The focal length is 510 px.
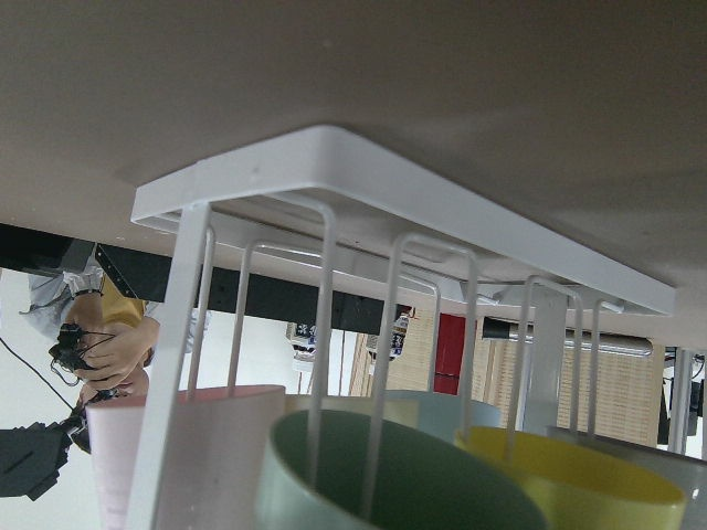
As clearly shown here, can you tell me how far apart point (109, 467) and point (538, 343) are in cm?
22.9

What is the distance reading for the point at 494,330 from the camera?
27.31 inches

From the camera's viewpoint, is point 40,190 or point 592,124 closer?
point 592,124

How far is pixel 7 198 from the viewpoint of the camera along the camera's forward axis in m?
0.290

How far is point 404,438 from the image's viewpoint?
0.175m

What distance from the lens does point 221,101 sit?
0.362 feet

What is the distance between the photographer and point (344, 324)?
0.652 meters

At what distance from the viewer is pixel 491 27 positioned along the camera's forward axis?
0.071 m

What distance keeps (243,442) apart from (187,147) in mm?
102

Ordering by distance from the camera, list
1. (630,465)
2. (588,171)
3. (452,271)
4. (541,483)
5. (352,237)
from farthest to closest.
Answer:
1. (452,271)
2. (352,237)
3. (630,465)
4. (541,483)
5. (588,171)

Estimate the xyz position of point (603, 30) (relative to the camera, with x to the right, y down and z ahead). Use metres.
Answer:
(0.033, -0.031, 0.068)

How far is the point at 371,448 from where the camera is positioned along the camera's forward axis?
0.156 meters

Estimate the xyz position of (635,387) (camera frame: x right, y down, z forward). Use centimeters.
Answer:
(66.8, 28.2, 121.6)

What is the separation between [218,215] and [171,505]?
0.400ft

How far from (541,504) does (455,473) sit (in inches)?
1.08

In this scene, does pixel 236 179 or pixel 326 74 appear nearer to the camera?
pixel 326 74

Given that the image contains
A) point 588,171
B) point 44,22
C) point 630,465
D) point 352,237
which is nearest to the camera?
point 44,22

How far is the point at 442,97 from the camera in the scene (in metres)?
0.093

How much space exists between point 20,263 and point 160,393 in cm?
42.1

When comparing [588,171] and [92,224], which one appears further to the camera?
[92,224]

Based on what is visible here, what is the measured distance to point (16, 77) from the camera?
0.114 metres

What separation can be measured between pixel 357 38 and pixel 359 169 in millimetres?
40

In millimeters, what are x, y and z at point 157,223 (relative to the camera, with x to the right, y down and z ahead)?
(-82, -19, 214)
